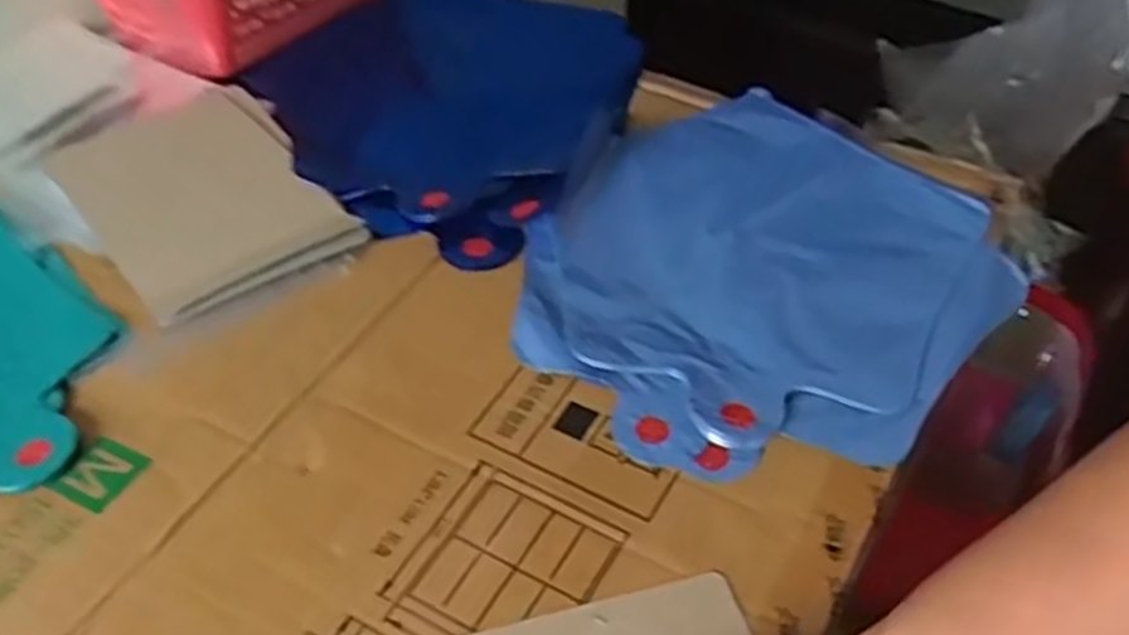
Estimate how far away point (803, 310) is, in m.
0.49
